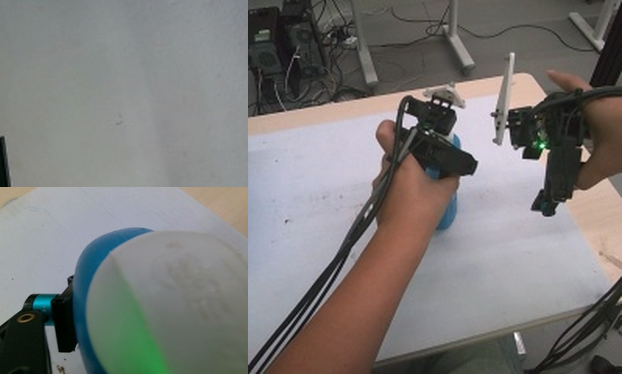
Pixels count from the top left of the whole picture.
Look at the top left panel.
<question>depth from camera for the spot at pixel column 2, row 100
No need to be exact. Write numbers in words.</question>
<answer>Twenty-five centimetres</answer>
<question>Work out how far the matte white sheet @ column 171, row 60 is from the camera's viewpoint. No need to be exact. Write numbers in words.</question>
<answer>Twenty-four centimetres</answer>
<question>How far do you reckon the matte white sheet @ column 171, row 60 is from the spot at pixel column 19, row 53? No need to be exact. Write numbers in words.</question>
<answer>Eleven centimetres</answer>
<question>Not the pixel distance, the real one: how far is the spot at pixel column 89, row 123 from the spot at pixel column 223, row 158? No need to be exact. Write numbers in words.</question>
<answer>Ten centimetres</answer>
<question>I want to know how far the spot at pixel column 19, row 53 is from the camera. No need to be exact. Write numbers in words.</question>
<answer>Twenty-four centimetres</answer>
